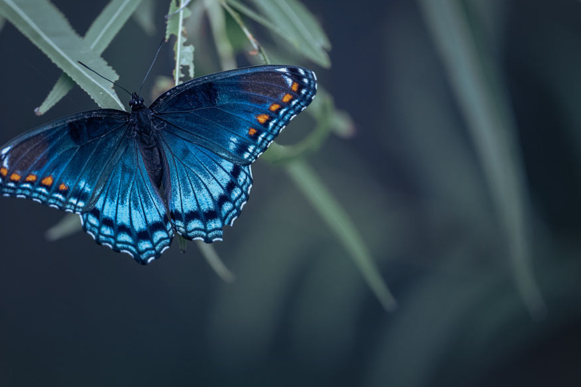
I'd like to know the width of the green leaf at pixel (340, 227). A rough figure will do.
Answer: 5 millimeters
